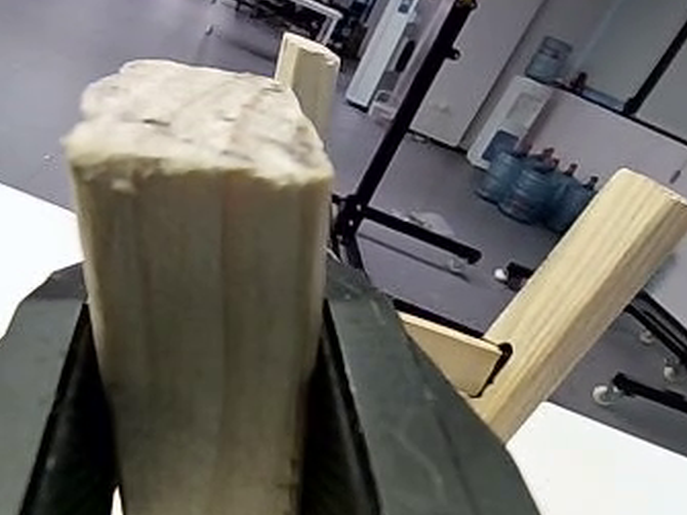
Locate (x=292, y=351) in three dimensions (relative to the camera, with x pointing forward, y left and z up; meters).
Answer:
(0.067, 0.006, -0.010)

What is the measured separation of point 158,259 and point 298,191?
0.015m

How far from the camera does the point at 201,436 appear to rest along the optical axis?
0.070 metres

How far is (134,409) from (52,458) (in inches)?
0.55

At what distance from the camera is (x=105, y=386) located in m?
0.066

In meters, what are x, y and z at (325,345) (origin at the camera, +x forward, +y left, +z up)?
(0.070, 0.002, -0.010)

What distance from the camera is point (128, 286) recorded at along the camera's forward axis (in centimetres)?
6.0

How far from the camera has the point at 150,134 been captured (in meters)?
0.058

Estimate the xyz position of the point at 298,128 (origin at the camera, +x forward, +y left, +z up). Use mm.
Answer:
(67, 5, 14)

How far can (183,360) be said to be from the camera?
6.5cm

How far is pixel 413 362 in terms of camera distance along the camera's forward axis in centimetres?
6.9

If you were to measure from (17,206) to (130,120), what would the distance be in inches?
18.84

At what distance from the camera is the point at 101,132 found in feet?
0.186

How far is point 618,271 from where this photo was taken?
212 mm

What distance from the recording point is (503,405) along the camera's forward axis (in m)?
0.222

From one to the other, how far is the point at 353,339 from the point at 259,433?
0.050 ft

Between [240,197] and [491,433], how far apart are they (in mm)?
32
